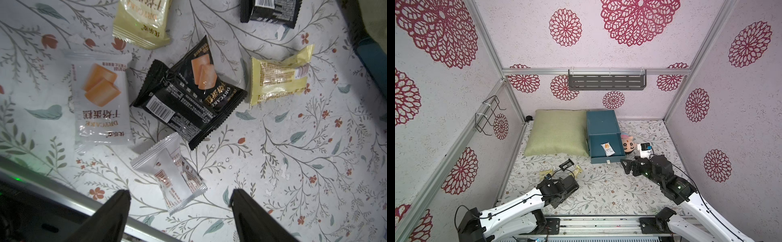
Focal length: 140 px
<question>Should the arm shift up or down, in the image from its camera, to be aimed at the glossy black crinkled packet at x=183, y=100?</question>
<answer>Up.</answer>
<question>Along the approach axis only, how far from the fingertips to the glossy black crinkled packet at x=183, y=100?</question>
<answer>0.068 metres.</answer>
